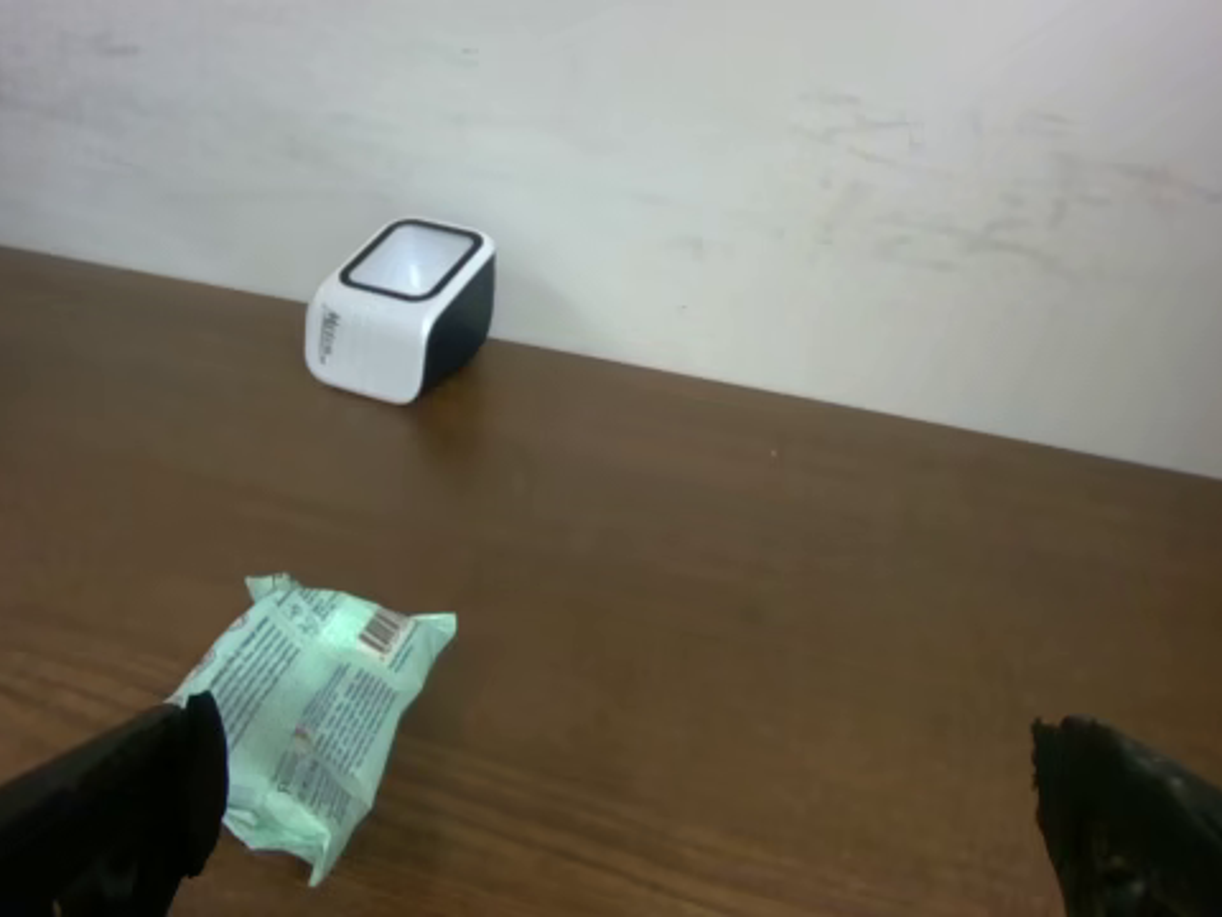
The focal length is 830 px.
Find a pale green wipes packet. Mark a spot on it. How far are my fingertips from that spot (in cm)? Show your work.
Where the fingertips would meet: pixel (612, 759), depth ≈ 9.5 cm
Pale green wipes packet: pixel (311, 671), depth ≈ 27.7 cm
Ahead = object depth − fingertip depth = 27.7 − 9.5 = 18.2 cm
Right of the fingertips ≈ -10.1 cm
Down from the fingertips ≈ 3.8 cm
Distance = √(ahead² + right² + down²) = √(18.2² + (-10.1)² + 3.8²) = 21.2 cm
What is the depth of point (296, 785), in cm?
24.7
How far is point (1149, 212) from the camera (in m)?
0.512
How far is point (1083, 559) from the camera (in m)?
0.465
